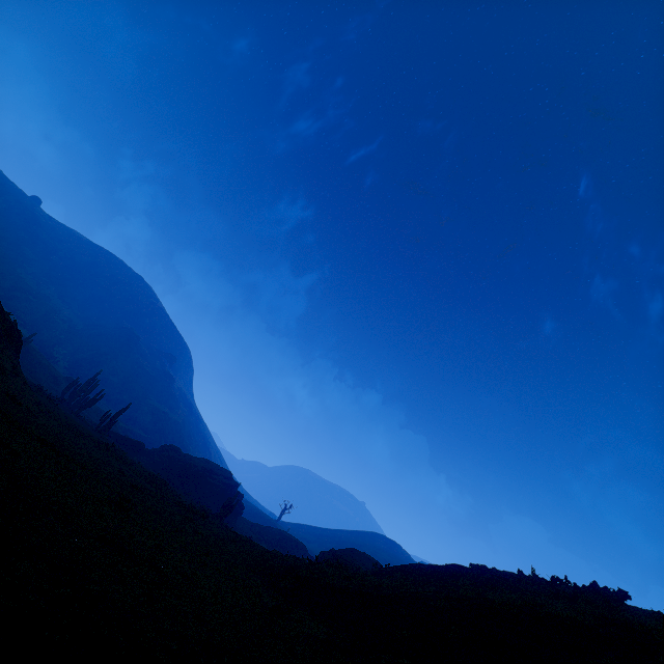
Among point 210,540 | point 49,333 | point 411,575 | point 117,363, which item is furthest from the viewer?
point 117,363

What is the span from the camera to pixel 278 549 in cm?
4569

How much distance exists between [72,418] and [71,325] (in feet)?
215

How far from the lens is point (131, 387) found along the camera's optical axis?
76.3 m

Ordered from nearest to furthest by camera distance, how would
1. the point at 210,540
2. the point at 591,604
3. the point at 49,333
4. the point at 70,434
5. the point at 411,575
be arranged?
the point at 591,604, the point at 210,540, the point at 411,575, the point at 70,434, the point at 49,333

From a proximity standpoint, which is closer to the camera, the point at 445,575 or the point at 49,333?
the point at 445,575

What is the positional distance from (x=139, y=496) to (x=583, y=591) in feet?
48.8

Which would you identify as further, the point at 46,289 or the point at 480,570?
the point at 46,289

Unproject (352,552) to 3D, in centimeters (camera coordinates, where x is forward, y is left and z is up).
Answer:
(2955, -180, -1962)

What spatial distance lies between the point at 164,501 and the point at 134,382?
74.4m

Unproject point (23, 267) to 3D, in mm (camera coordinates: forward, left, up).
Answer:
(76938, 71528, 15027)

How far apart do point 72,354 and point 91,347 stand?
6.14m

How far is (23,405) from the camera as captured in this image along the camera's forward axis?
12422 mm

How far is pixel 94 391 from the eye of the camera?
221 ft

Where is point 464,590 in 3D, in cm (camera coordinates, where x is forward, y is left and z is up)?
(911, -363, -710)

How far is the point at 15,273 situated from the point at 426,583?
96.3 meters

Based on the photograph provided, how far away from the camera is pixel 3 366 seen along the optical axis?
1327 cm

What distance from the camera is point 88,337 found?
258 feet

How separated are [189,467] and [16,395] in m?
33.7

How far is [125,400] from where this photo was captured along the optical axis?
71.9m

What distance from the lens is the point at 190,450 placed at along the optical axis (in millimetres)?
79875

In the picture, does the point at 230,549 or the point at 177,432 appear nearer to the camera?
the point at 230,549

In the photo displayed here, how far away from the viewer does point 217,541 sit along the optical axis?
13.1 meters
